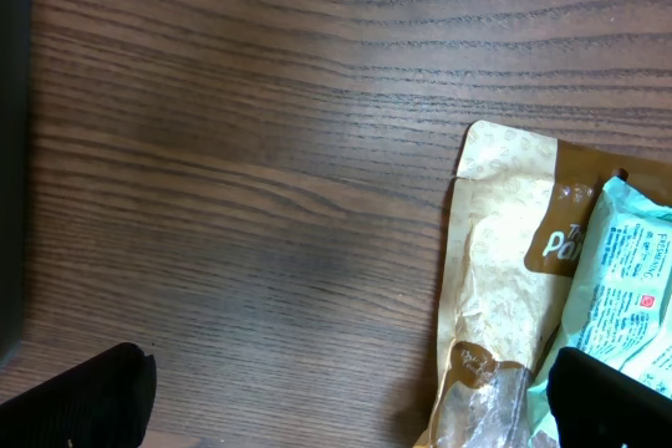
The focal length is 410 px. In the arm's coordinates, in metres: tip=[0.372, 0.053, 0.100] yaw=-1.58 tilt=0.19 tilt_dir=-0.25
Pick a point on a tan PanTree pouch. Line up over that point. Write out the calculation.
Tan PanTree pouch: pixel (532, 179)
Where the gripper would land: (328, 235)
Error right in the image ≈ 0.095 m
Error up in the image ≈ 0.030 m
Image right, in the arm's axes = (cos(yaw), sin(yaw)) = (cos(-1.58), sin(-1.58)) = (-0.009, -1.000)
Image up, in the arm's axes = (-sin(yaw), cos(yaw)) = (1.000, -0.009)
Move = error right * image right + error up * image up = 0.095 * (-0.009, -1.000) + 0.030 * (1.000, -0.009) = (0.029, -0.095) m
Goal = tip + move = (0.372, 0.053) + (0.029, -0.095) = (0.401, -0.042) m
Length of the move = sqrt(0.029^2 + (-0.095)^2) = 0.099 m
Lined up to begin with (within 0.02 m)? 0.099 >= 0.02, so no
